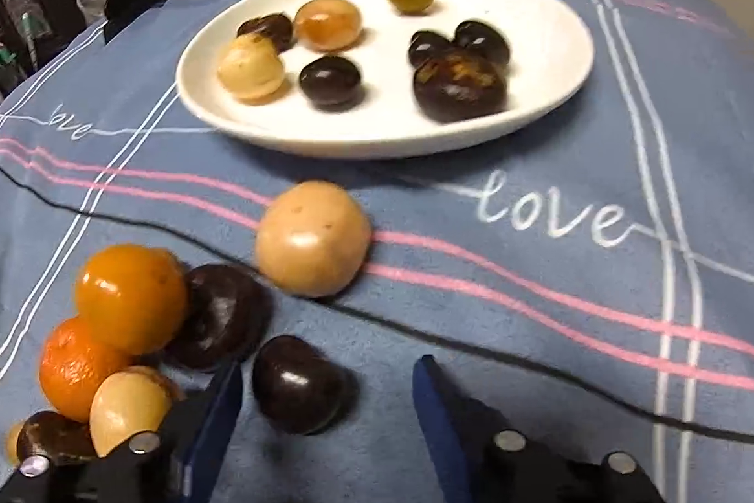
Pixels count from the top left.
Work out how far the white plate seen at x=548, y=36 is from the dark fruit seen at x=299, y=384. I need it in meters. Somewhere around 0.239 meters.
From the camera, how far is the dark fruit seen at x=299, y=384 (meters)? Its depth is about 0.114 meters.
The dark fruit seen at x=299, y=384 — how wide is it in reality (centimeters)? My estimate is 3.3 centimeters.
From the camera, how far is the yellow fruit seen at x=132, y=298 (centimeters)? Around 11.0 centimeters.
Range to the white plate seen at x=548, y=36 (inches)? Roughly 7.4 inches from the viewpoint.
